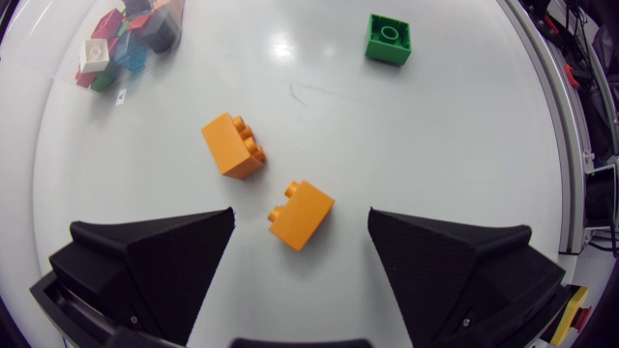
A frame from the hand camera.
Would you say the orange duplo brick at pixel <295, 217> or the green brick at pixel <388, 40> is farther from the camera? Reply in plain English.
Of the orange duplo brick at pixel <295, 217> and the green brick at pixel <388, 40>, the one farther from the camera is the green brick.
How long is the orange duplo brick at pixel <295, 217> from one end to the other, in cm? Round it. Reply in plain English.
Tip to tip, the orange duplo brick at pixel <295, 217> measures about 3 centimeters.
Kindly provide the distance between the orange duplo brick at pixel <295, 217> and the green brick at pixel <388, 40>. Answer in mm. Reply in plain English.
The real-world distance between the orange duplo brick at pixel <295, 217> and the green brick at pixel <388, 40> is approximately 135 millimeters.
